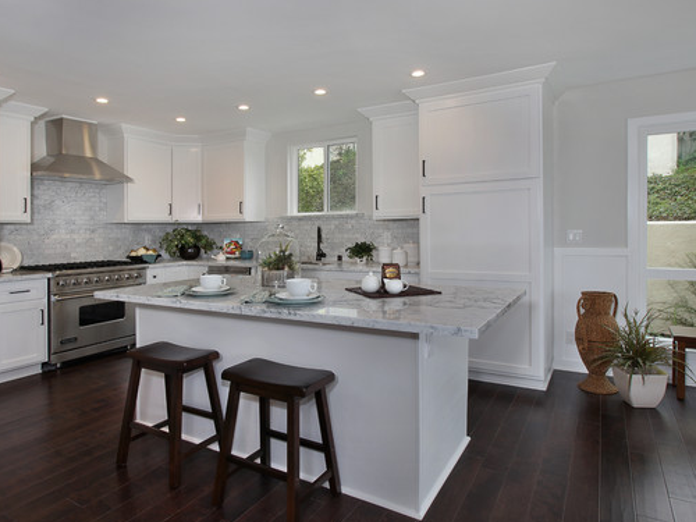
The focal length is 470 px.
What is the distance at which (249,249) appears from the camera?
5.85 m

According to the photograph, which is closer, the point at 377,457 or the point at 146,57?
the point at 377,457

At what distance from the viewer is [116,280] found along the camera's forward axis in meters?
4.65

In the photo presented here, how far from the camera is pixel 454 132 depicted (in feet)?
12.7

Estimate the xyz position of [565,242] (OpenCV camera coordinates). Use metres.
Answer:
(1.88, -0.15, 4.09)

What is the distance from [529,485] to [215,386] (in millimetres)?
1615

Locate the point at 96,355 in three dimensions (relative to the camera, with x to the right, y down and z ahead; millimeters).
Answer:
(-2488, 938, 4601)

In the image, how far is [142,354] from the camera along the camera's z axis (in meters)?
2.31

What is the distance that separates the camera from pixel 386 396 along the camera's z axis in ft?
6.64

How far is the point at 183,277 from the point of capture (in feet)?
17.6

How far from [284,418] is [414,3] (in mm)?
2243

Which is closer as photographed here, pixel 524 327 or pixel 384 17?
pixel 384 17

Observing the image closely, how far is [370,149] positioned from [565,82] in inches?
76.2

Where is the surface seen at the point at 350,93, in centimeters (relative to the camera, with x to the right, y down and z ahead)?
(2, -143, 404)

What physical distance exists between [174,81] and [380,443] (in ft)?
10.2

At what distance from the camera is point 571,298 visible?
4073 mm

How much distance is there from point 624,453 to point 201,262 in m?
4.47

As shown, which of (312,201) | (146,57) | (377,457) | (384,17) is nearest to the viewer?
(377,457)

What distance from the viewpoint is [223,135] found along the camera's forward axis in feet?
18.0

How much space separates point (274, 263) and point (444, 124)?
2.14 m

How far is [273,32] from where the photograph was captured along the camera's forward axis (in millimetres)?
2833

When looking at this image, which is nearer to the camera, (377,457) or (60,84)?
(377,457)

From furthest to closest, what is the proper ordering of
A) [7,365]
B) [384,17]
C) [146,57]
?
[7,365], [146,57], [384,17]
